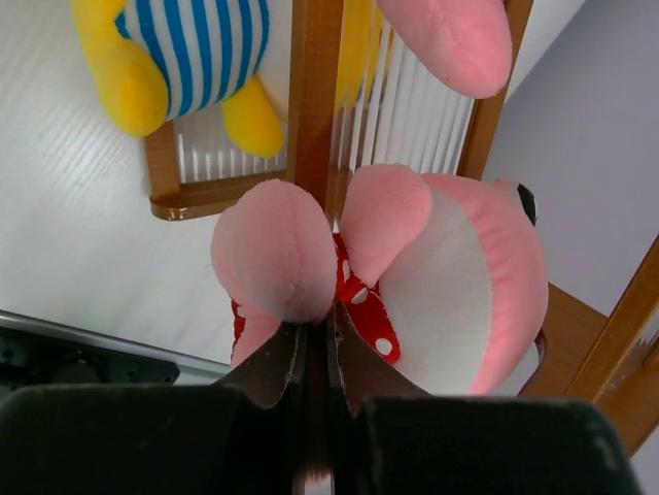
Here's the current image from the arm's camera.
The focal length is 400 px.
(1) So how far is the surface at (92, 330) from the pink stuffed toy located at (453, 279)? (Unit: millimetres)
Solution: 325 millimetres
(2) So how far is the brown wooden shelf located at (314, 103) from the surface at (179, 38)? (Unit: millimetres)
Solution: 74 millimetres
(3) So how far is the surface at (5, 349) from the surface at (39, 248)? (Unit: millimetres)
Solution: 87 millimetres
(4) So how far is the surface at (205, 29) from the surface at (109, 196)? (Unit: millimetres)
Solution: 162 millimetres
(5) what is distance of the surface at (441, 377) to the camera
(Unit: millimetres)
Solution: 143 millimetres
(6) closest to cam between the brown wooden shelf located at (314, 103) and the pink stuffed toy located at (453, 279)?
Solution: the pink stuffed toy
